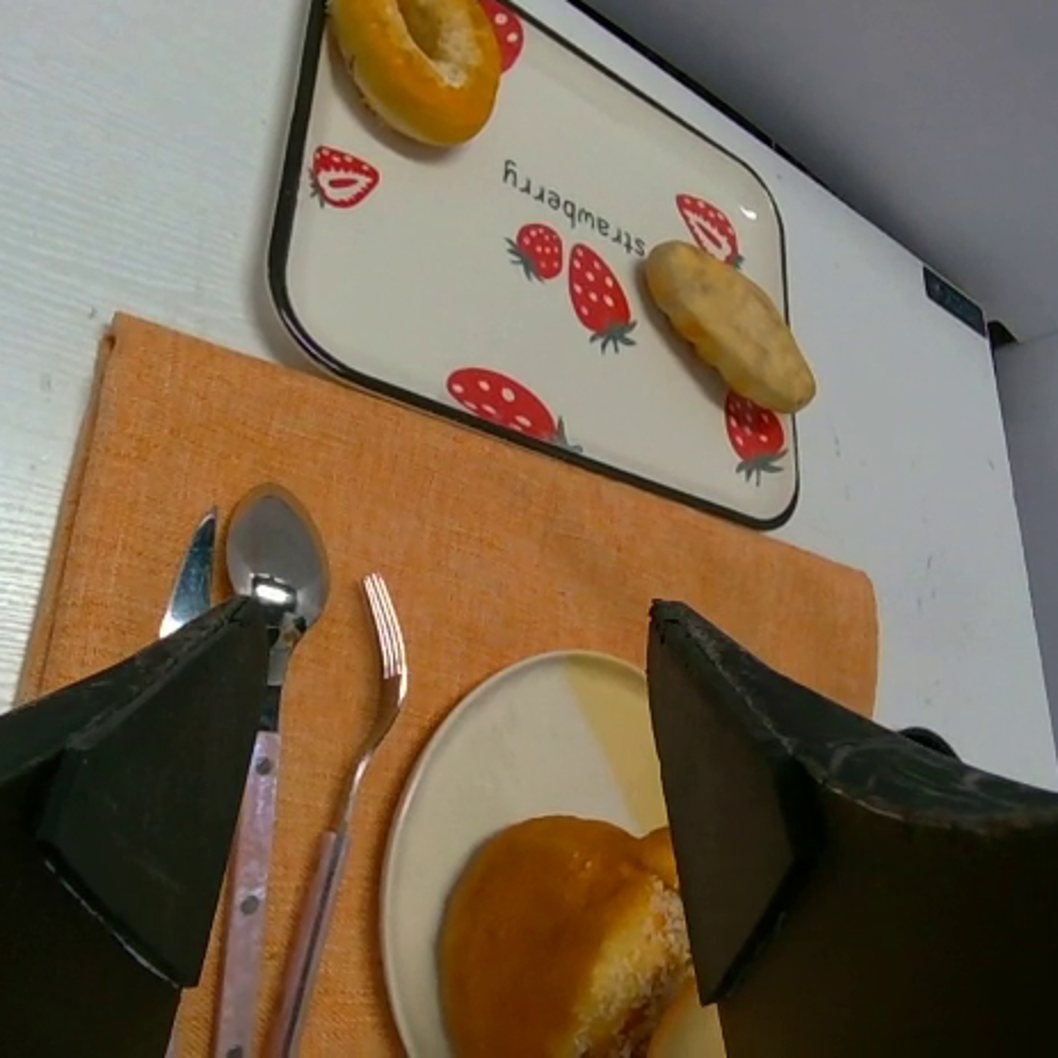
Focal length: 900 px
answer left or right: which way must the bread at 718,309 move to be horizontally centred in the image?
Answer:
left
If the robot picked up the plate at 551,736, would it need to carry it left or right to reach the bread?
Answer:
right
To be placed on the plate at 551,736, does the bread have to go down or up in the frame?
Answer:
down
